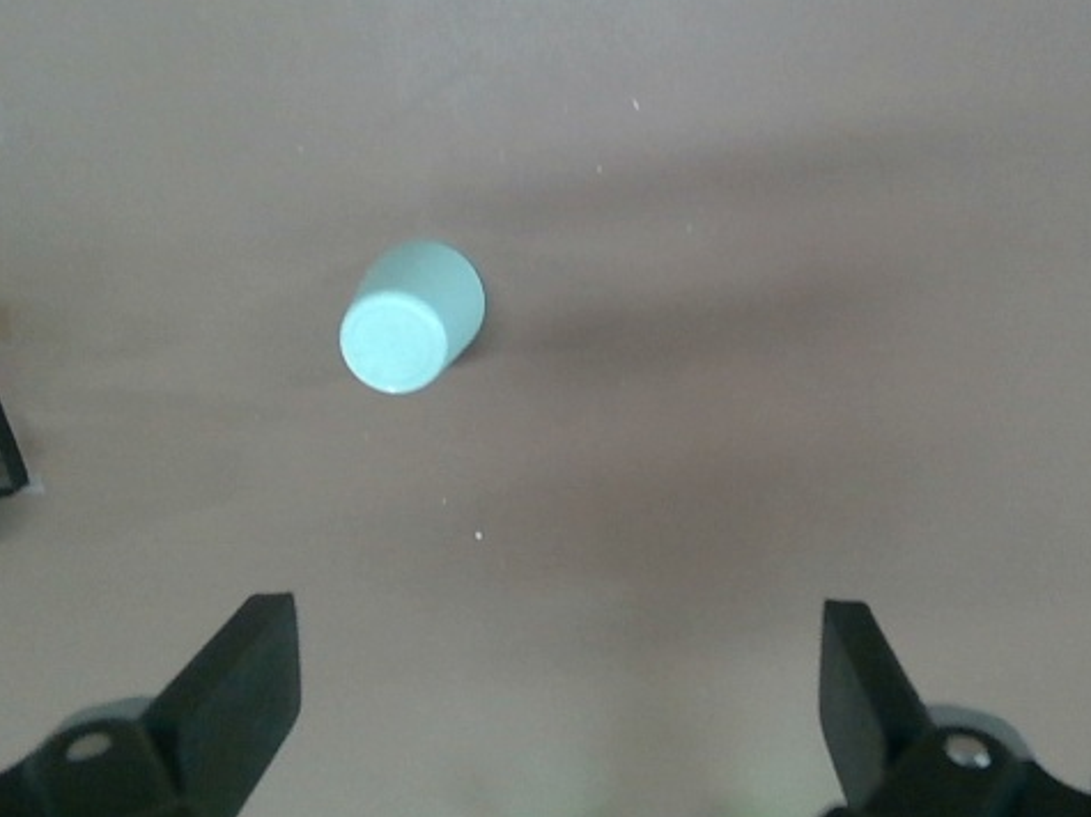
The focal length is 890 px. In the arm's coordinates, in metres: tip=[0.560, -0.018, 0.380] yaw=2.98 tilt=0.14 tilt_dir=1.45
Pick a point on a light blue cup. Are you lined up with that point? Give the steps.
Light blue cup: pixel (416, 315)
Where the gripper would land: (600, 237)
Offset right in the picture ≈ -0.093 m
Offset up in the picture ≈ -0.023 m
Picture right, in the arm's axes = (cos(yaw), sin(yaw)) = (cos(2.98), sin(2.98)) = (-0.987, 0.161)
Picture up, in the arm's axes = (-sin(yaw), cos(yaw)) = (-0.161, -0.987)
Move = offset right * picture right + offset up * picture up = -0.093 * (-0.987, 0.161) + (-0.023) * (-0.161, -0.987) = (0.095, 0.008) m
New position = tip + move = (0.560, -0.018) + (0.095, 0.008) = (0.655, -0.010) m
Distance to move = sqrt(0.095^2 + 0.008^2) = 0.095 m
Lined up (within 0.02 m)? 0.095 >= 0.02, so no
